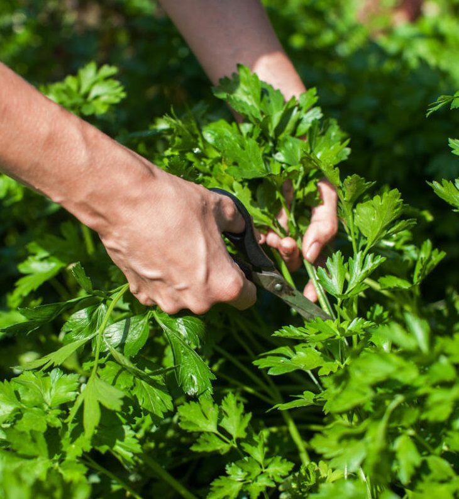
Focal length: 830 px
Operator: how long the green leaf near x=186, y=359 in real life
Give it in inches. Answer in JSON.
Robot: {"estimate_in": 2.5}
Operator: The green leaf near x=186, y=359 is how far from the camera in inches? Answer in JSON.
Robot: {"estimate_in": 21.8}
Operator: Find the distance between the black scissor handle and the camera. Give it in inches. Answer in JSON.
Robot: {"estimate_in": 22.6}
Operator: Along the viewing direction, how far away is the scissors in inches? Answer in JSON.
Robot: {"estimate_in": 23.0}
